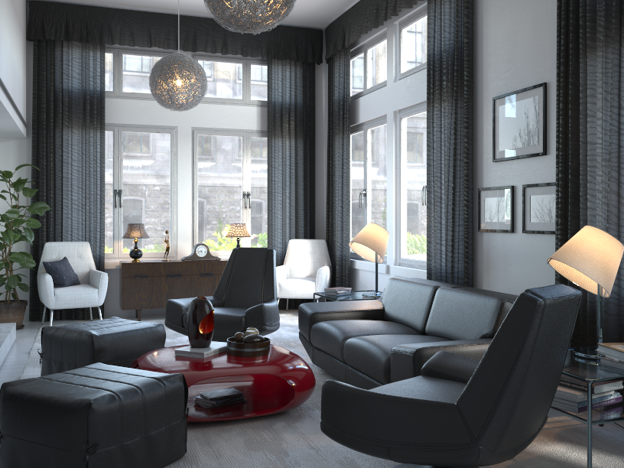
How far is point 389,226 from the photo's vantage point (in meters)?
6.55

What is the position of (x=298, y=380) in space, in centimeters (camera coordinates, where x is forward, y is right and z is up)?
(356, -7, -76)

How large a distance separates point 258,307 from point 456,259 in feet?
5.09

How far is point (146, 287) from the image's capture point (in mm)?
7019

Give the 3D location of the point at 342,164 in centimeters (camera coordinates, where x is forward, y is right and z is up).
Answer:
(742, 33, 76)

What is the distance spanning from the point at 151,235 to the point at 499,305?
15.7ft

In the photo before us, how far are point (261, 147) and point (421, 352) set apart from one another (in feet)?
16.5

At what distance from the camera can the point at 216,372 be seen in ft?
11.3

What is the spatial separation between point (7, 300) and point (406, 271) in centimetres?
389

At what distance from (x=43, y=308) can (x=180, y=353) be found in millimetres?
3665

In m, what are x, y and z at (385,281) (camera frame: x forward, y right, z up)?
(6.66, 0.72, -0.46)

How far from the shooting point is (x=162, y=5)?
281 inches

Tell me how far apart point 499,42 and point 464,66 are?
0.37 meters

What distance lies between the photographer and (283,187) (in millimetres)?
7819

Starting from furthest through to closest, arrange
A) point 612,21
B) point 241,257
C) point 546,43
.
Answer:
point 241,257
point 546,43
point 612,21

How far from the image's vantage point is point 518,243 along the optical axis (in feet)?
15.1

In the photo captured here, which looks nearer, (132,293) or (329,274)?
(132,293)

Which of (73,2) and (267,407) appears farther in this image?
(73,2)

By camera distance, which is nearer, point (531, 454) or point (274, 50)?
point (531, 454)

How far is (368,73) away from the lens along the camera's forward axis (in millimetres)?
7118

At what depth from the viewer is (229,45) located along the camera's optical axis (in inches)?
297

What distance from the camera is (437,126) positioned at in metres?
5.40

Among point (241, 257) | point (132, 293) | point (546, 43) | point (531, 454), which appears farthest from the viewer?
point (132, 293)
